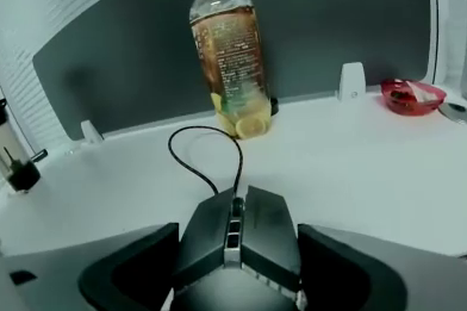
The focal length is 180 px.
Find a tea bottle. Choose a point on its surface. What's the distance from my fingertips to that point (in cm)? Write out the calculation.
Where the fingertips would meet: at (224, 221), depth ~ 10.7 cm
Tea bottle: at (230, 54), depth ~ 16.9 cm
Forward = object depth - fingertip depth = 16.9 - 10.7 = 6.2 cm
Right of the fingertips ~ 0.2 cm
Down from the fingertips ~ -13.6 cm
Total distance = sqrt(forward**2 + right**2 + down**2) = sqrt(6.2**2 + 0.2**2 + (-13.6)**2) = 14.9 cm
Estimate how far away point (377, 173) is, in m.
0.131
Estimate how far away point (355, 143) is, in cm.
16.9
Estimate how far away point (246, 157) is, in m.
0.195
